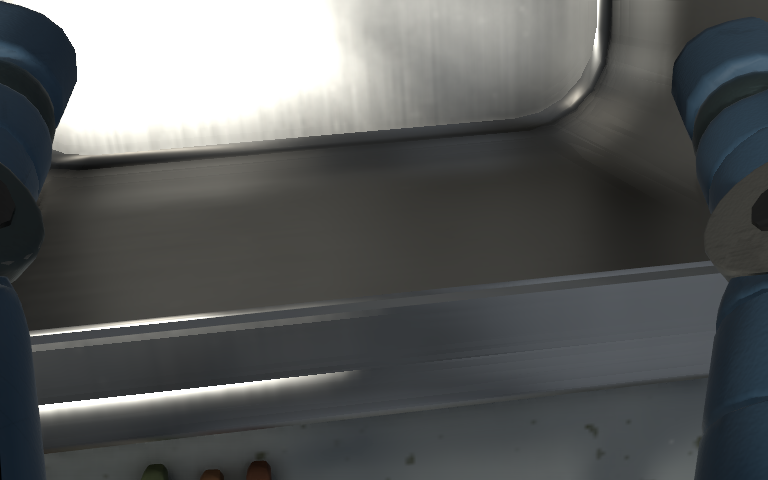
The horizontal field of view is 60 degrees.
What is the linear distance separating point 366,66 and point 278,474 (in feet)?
0.738

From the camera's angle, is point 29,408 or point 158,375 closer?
point 29,408

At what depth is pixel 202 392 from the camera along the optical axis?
19.8 cm

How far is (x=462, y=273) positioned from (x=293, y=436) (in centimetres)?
7.3

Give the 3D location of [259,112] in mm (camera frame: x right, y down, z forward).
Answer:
(-67, -69, 363)

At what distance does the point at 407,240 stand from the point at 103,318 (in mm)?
101

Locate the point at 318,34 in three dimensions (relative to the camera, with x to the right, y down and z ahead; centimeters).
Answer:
(-3.4, -10.8, 35.4)

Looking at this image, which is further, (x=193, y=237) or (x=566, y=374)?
(x=193, y=237)

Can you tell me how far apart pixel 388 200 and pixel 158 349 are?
11.8 centimetres

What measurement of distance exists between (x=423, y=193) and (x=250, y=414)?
0.123 meters

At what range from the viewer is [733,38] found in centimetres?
11.5

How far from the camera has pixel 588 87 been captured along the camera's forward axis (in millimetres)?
373

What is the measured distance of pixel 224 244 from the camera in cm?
24.4

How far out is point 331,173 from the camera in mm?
321

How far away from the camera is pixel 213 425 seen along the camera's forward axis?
20.0 centimetres

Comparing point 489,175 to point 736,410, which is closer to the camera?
point 736,410

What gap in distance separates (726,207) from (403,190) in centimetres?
20.9

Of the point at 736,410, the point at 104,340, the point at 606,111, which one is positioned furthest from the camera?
the point at 606,111

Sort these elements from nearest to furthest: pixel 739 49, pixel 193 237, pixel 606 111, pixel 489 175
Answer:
1. pixel 739 49
2. pixel 193 237
3. pixel 489 175
4. pixel 606 111

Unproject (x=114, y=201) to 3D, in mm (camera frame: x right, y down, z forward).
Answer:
(-121, -17, 302)

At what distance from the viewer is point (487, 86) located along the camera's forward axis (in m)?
0.370

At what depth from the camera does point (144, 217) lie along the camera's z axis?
278mm

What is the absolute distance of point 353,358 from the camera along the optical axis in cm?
19.9
